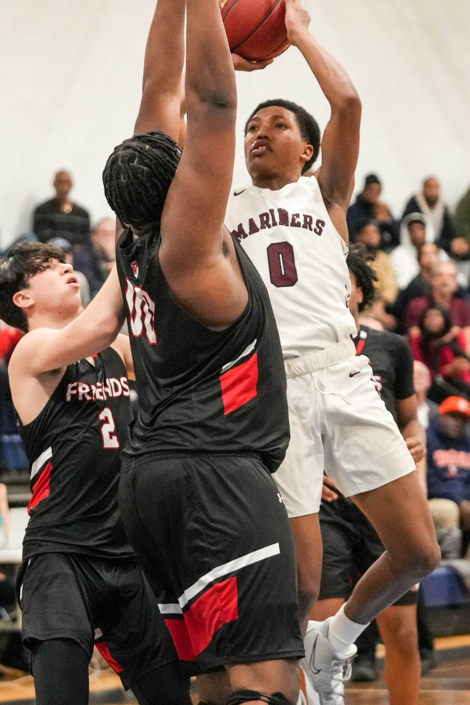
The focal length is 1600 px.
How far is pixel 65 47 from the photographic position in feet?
49.5

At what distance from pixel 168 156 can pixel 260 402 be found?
24.0 inches

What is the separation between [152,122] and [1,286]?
67 cm

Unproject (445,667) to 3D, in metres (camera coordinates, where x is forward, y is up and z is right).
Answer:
(9.53, -1.89, 1.27)

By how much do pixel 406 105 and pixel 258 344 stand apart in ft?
45.3

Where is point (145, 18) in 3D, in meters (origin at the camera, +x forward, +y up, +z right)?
(15.60, 3.22, -0.86)

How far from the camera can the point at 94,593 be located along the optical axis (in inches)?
164

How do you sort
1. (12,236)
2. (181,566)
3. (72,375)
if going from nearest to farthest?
(181,566) → (72,375) → (12,236)

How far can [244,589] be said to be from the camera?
359cm

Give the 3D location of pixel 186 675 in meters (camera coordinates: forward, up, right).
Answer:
(4.17, -0.85, -0.13)

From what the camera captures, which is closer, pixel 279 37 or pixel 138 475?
pixel 138 475

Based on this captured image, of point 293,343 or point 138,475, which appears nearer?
point 138,475

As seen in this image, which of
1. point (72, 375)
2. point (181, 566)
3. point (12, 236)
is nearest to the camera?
point (181, 566)

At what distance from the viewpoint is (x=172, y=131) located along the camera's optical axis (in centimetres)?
414

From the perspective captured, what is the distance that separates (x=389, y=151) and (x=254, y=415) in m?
13.6

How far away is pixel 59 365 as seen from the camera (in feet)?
13.4

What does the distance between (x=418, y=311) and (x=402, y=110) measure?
4356 mm

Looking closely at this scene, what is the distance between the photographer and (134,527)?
12.3ft

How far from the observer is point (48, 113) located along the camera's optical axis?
1492cm

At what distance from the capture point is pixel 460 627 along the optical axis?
35.7ft

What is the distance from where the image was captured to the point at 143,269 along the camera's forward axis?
3733 mm

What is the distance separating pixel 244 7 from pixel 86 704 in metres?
2.01

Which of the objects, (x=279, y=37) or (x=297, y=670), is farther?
(x=279, y=37)
